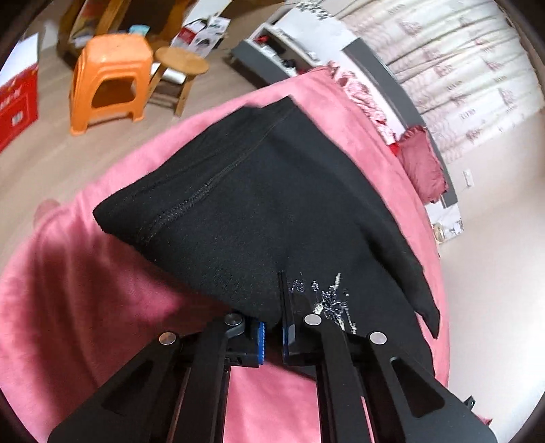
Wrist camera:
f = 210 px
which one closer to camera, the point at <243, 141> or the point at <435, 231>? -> The point at <243, 141> is closest.
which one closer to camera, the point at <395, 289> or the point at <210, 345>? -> The point at <210, 345> is closest.
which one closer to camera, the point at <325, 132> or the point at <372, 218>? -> The point at <372, 218> is closest.
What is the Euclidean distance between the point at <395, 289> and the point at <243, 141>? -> I get 322 millimetres.
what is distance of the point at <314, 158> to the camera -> It's 261 millimetres away.
